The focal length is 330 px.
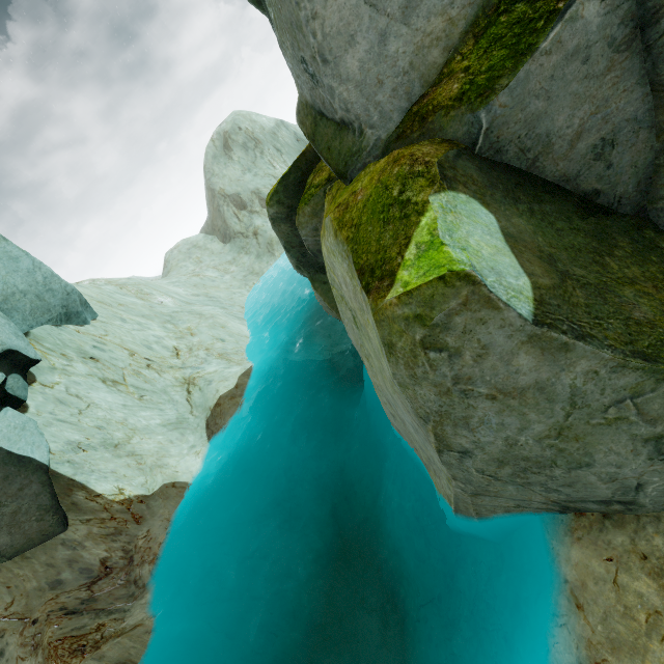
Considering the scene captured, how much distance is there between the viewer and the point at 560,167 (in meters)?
4.50

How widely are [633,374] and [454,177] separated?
310 centimetres

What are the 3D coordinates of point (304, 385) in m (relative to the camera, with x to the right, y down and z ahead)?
(-1.61, 3.13, 19.45)

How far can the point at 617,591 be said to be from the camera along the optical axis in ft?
15.1

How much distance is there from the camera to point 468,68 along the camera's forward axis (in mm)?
4328

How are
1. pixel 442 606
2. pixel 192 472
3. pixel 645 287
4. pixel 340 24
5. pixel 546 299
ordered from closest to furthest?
1. pixel 546 299
2. pixel 645 287
3. pixel 340 24
4. pixel 442 606
5. pixel 192 472

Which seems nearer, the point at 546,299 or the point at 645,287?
the point at 546,299

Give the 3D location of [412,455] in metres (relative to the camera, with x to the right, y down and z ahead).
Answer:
(2.42, 3.73, 9.98)

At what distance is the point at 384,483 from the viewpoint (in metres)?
11.8

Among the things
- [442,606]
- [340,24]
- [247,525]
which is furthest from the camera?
[247,525]

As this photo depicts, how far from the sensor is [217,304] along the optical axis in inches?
1097

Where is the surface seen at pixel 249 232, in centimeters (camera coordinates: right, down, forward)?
(-891, -1071, 3588)

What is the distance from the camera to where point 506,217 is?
420 centimetres

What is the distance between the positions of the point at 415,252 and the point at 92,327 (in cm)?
1957

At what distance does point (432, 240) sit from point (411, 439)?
17.2 ft

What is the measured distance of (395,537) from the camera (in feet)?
34.9

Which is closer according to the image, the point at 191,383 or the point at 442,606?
the point at 442,606

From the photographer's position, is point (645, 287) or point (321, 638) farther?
point (321, 638)

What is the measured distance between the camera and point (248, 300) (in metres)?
30.8

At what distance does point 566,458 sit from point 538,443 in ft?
1.41

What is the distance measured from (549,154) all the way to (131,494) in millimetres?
17636

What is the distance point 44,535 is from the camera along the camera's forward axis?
1186 cm

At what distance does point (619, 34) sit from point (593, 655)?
7.74 m
